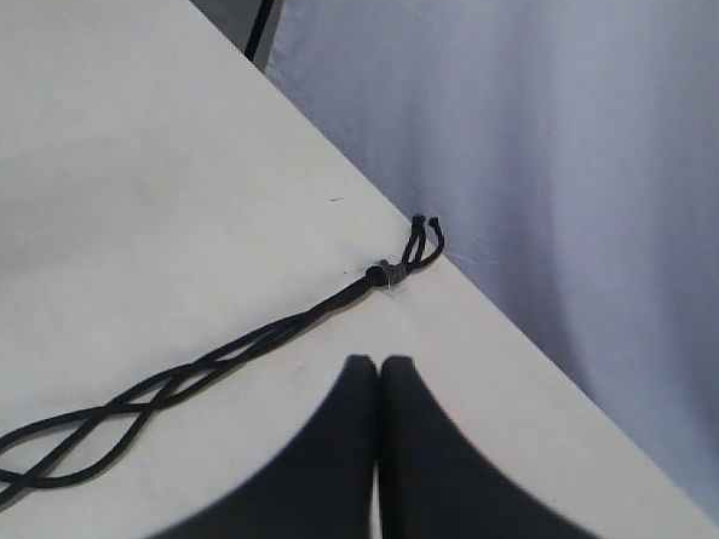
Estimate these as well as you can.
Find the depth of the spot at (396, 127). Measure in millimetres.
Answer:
1086mm
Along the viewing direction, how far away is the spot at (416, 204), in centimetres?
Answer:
111.4cm
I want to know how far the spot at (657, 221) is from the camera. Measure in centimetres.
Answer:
85.2cm
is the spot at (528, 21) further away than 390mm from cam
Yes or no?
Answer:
Yes
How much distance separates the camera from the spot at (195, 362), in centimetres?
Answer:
49.0cm
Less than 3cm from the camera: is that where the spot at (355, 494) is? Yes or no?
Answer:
No
